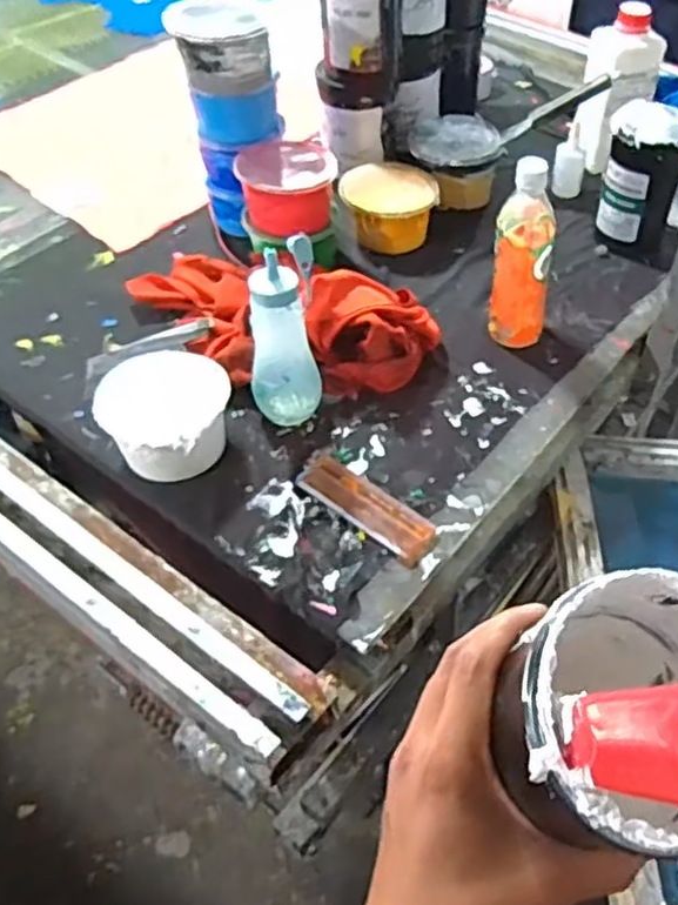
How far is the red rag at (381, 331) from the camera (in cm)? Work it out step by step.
Endpoints: (307, 331), (441, 332)
Physical size ≈ 14.5 cm
Apparent size = √((441 - 307)² + (332 - 331)²) = 134 px
Focal length ≈ 780 px
Depth = focal length × physical size / apparent size = 780 × 14.5 / 134 = 84.4 cm
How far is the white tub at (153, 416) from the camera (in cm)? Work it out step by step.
Endpoints: (91, 402), (228, 402)
Physical size ≈ 13.5 cm
Apparent size = 228 - 91 = 137 px
Depth = focal length × physical size / apparent size = 780 × 13.5 / 137 = 76.9 cm
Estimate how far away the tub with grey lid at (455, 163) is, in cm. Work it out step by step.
Endpoints: (408, 150), (504, 150)
Physical size ≈ 13.5 cm
Apparent size = 504 - 408 = 96 px
Depth = focal length × physical size / apparent size = 780 × 13.5 / 96 = 109.7 cm
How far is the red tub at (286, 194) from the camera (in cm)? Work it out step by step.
Endpoints: (234, 174), (338, 174)
Physical size ≈ 12.5 cm
Apparent size = 338 - 234 = 104 px
Depth = focal length × physical size / apparent size = 780 × 12.5 / 104 = 93.8 cm
